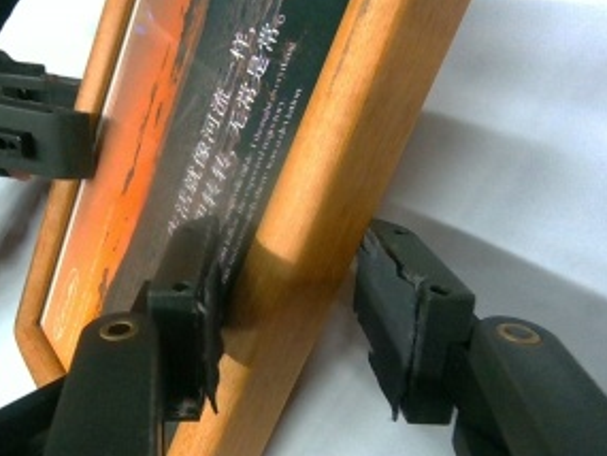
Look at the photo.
<question>Point (199,107) is how far from the camera?
1) 4.0 cm
2) 10.3 cm
3) 6.4 cm</question>
<answer>2</answer>
<question>Looking at this photo, is point (199,13) or point (71,422) farther from where the picture was taken?
1) point (71,422)
2) point (199,13)</question>
<answer>2</answer>
<question>Distance of point (226,354) from the lens?
1) 17.4 cm
2) 9.1 cm</question>
<answer>2</answer>
<question>please estimate depth for point (441,350)
1) 3.6 cm
2) 11.2 cm
3) 5.2 cm
4) 7.6 cm</question>
<answer>4</answer>
<question>Can you tell how far point (567,150) is from the camera?
1) 12.0 cm
2) 86.3 cm
3) 44.7 cm
4) 23.1 cm</question>
<answer>1</answer>
